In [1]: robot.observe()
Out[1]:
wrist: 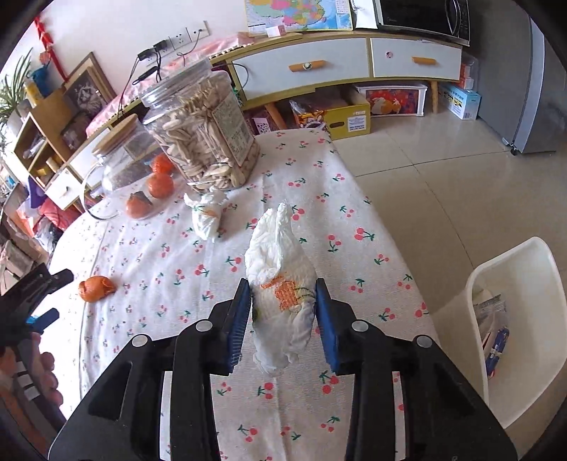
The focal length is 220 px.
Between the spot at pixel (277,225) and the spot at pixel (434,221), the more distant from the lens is the spot at pixel (434,221).
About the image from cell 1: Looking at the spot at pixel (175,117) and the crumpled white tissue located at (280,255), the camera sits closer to the crumpled white tissue located at (280,255).
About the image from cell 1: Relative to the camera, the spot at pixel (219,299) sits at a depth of 7.1 in.
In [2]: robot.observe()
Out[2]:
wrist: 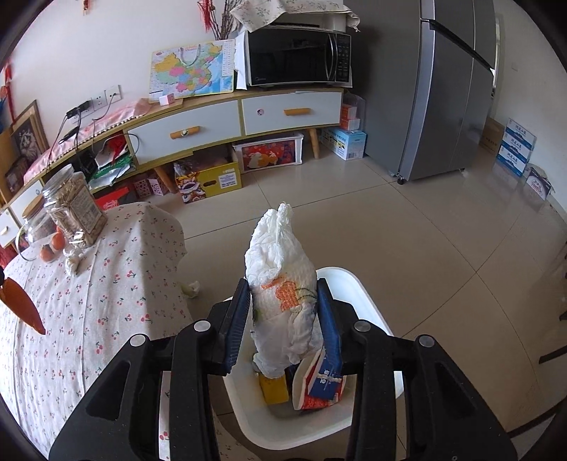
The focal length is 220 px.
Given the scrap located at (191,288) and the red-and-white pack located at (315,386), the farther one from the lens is the scrap.
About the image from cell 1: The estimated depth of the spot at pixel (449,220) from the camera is 19.0 in.
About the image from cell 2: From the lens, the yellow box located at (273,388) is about 14.2 in away.
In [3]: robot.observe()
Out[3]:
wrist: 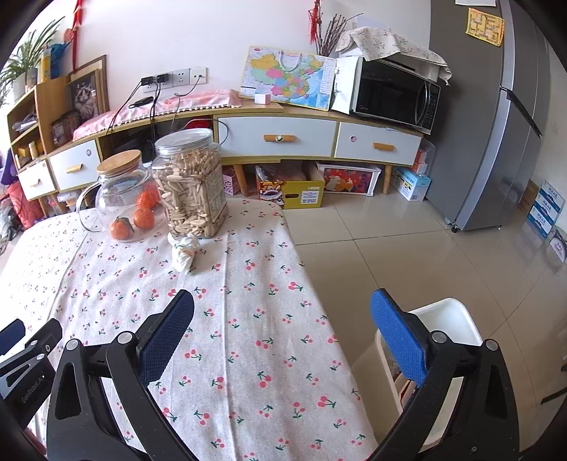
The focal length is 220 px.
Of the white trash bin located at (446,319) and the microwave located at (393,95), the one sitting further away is the microwave.
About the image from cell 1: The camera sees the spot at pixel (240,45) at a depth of 20.0 in.
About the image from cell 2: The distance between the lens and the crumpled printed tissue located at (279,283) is 4.1 in.
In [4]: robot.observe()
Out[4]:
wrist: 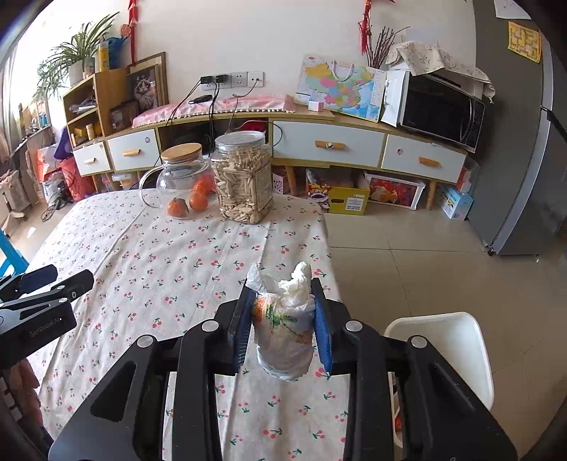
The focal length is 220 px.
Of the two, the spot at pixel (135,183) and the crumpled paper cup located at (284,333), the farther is the spot at pixel (135,183).
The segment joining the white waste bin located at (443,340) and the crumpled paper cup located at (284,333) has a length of 17.3 in.
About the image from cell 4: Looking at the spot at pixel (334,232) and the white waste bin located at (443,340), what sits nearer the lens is the white waste bin located at (443,340).
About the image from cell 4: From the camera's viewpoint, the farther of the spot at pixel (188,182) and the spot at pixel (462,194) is the spot at pixel (462,194).
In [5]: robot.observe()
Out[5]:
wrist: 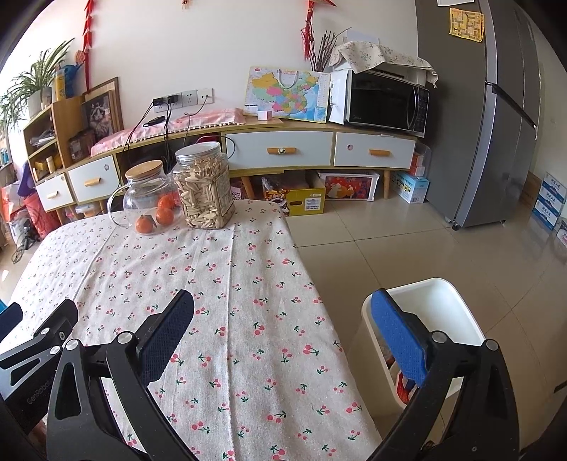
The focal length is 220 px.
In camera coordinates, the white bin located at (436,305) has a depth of 14.3 in.
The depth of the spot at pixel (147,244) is 14.2 in.
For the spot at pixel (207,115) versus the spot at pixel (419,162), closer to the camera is the spot at pixel (207,115).
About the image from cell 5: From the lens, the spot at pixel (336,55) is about 29.6 in away.
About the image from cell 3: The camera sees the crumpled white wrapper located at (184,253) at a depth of 10.5 in.
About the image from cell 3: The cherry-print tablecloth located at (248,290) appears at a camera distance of 10.2 in.
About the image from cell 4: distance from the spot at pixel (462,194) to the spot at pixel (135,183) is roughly 73.3 in
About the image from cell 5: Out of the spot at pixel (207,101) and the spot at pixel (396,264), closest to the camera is the spot at pixel (396,264).
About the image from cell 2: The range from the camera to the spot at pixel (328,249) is 27.5 in.
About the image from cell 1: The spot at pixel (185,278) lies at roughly 7.9 in from the camera.
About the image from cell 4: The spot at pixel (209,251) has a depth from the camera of 13.4 in.
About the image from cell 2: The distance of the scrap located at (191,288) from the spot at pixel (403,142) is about 40.3 in.
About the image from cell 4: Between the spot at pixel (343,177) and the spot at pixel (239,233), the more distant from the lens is the spot at pixel (343,177).
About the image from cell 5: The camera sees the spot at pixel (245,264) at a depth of 13.0 in.
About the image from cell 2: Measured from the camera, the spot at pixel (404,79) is 25.8 in away.
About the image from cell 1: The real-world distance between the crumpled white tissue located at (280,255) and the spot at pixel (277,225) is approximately 0.7 in.
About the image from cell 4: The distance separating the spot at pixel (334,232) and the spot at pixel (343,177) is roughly 14.3 in.
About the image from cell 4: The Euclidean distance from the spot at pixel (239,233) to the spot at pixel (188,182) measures 5.5 in.
